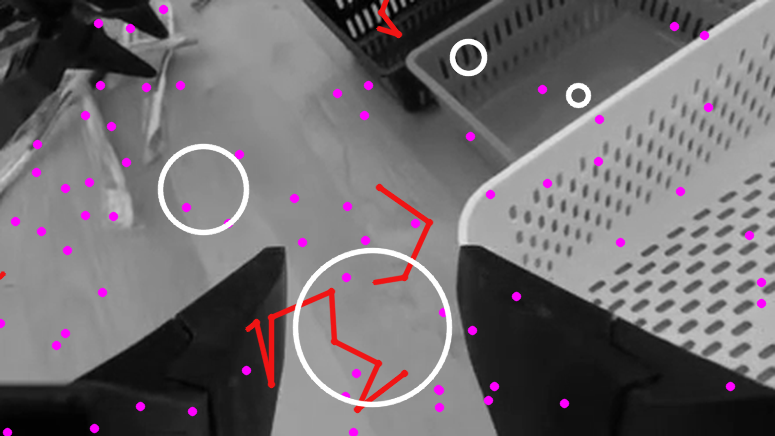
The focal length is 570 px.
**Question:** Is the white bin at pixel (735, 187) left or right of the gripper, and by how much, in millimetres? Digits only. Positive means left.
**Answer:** -178

